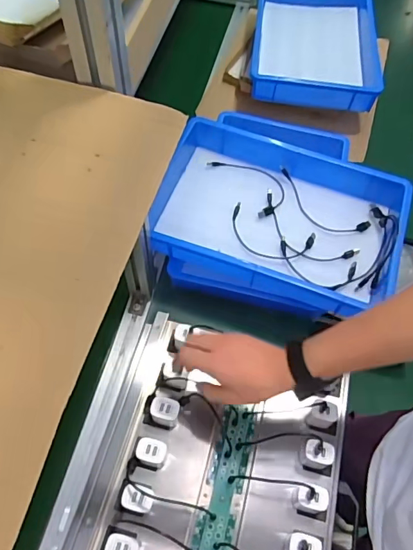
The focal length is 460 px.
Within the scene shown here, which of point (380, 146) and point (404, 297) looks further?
point (380, 146)

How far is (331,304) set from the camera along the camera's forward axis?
29.25 inches

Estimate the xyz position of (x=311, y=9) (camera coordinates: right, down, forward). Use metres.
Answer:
(0.282, -0.715, 1.209)

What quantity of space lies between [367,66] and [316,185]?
0.588 m

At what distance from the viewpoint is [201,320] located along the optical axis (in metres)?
0.842

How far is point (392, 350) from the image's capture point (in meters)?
0.500

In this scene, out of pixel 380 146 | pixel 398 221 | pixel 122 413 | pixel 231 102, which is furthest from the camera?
pixel 380 146

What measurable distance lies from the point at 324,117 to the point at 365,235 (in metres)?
0.411

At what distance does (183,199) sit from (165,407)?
379mm

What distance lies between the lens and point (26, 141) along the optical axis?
0.412 metres

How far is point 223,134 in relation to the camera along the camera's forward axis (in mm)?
886

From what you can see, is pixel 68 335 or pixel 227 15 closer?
pixel 68 335

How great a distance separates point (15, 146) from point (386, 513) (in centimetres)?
57.2

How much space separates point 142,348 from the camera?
76.9 cm

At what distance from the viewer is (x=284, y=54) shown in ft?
4.106

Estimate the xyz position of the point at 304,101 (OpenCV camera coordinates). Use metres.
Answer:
(0.224, -0.396, 1.030)

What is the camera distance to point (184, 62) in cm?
151.2

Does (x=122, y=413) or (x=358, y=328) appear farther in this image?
(x=122, y=413)

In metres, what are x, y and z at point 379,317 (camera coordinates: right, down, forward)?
(0.190, 0.047, 0.503)

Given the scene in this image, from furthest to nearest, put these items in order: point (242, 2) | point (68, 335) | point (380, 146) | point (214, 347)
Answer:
1. point (380, 146)
2. point (242, 2)
3. point (214, 347)
4. point (68, 335)

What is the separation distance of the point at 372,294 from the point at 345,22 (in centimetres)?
84.2

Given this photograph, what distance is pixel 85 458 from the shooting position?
732 mm

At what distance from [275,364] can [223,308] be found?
0.303 meters
